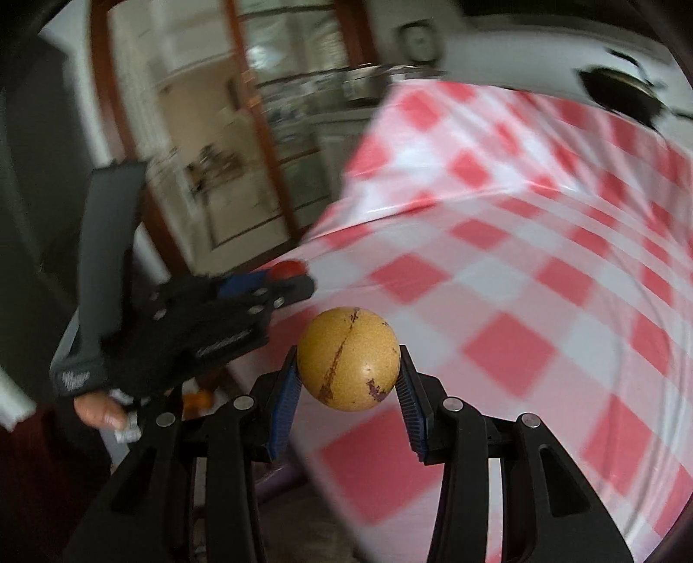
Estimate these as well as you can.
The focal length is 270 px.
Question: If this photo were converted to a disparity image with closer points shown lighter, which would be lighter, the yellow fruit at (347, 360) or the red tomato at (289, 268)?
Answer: the yellow fruit

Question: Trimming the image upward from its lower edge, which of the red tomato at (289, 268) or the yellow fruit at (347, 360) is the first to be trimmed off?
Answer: the yellow fruit

